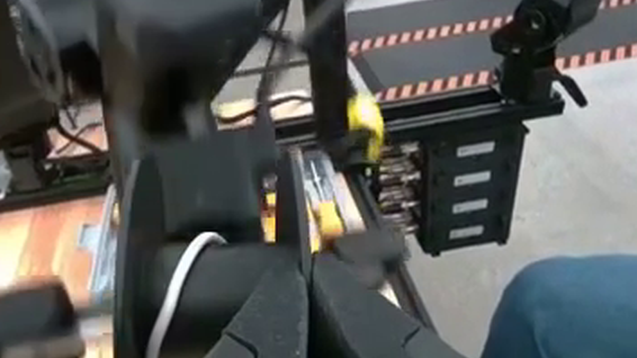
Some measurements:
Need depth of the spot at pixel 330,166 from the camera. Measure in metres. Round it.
0.64 metres
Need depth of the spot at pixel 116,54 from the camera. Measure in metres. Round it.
0.23 metres
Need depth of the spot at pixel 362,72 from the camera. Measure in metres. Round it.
2.46 metres
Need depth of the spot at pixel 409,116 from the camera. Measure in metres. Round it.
0.75 metres
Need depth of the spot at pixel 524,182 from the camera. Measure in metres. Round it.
1.85 metres
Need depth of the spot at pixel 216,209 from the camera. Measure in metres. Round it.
0.20 metres
